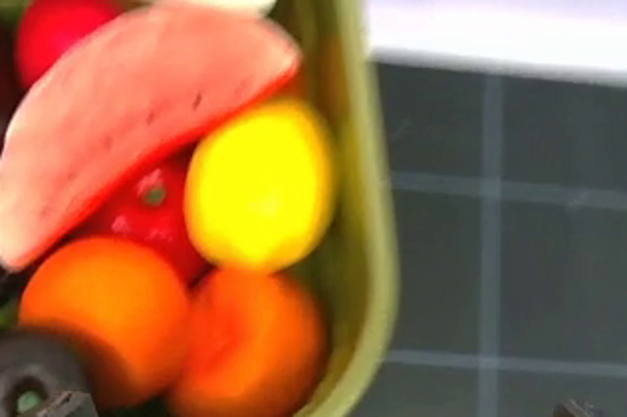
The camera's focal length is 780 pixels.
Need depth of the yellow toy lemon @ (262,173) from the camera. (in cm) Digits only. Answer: 32.2
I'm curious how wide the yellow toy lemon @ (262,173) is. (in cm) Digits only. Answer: 6.2
